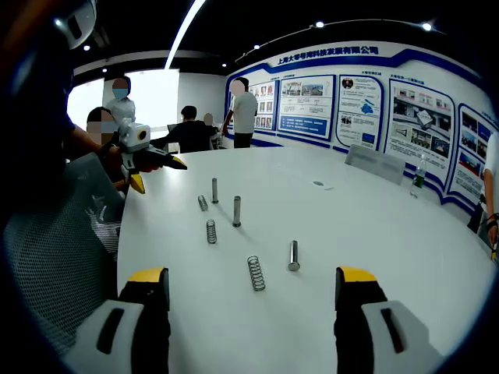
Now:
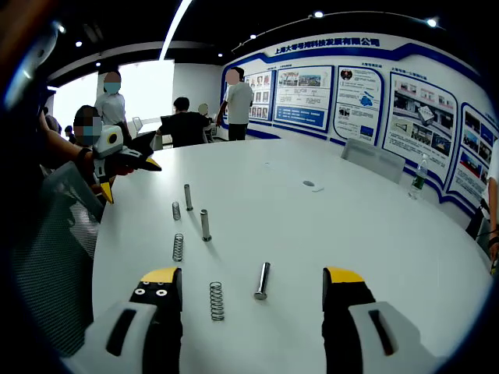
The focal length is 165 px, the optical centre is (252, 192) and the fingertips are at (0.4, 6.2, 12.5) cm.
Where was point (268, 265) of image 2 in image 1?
[296, 243]
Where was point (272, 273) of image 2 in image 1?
[300, 249]
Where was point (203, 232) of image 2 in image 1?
[235, 218]
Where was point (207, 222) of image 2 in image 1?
[239, 208]
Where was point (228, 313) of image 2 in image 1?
[267, 284]
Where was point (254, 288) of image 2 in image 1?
[286, 263]
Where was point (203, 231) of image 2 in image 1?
[234, 217]
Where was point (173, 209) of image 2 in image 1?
[199, 202]
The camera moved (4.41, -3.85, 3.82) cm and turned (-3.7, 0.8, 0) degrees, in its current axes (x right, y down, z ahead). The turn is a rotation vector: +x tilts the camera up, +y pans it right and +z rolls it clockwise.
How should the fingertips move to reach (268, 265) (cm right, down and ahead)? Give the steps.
Same point in image 1: (296, 243)
Lens distortion: small
Corrected for the turn = (296, 243) rotated by (3.7, -0.8, 0) degrees = (293, 231)
Parallax in y = 231 - 265 = -34 px
Pixels from centre = 231 - 192 = 39 px
Depth = (focal length * move down - pixels from centre * move ahead) / parallax = (165 * (-3.85) - 39 * 3.82) / (-34) = (-635.25 - 148.98) / (-34) = -784.23 / (-34) = 23.1 cm
Right of the camera ~ 2.4 cm
Down from the camera ~ 11.1 cm
Offset = (right, down, depth) - fingertips = (2.4, 11.1, 23.1) - (0.4, 6.2, 12.5) = (2.0, 4.9, 10.6) cm
Between the fingers? no
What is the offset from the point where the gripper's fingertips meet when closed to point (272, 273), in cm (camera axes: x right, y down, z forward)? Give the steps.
Same point in image 1: (300, 249)
Lens distortion: too large to triangulate
Depth ~ 21.6 cm
Right of the camera ~ 2.9 cm
Down from the camera ~ 11.7 cm
Offset = (right, down, depth) - fingertips = (2.9, 11.7, 21.6) - (0.4, 6.2, 12.5) = (2.5, 5.5, 9.1) cm
Between the fingers? no
